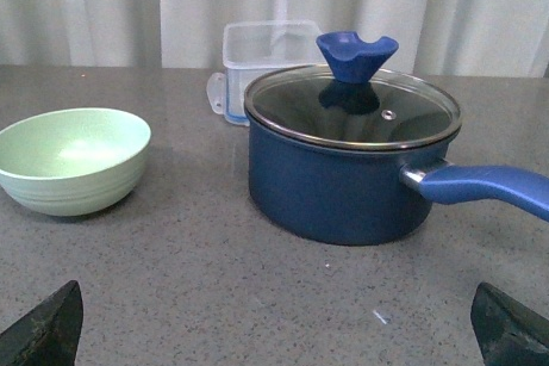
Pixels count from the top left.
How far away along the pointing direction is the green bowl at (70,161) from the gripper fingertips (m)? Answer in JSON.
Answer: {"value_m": 0.330}
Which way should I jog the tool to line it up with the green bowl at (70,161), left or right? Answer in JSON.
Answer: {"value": "left"}
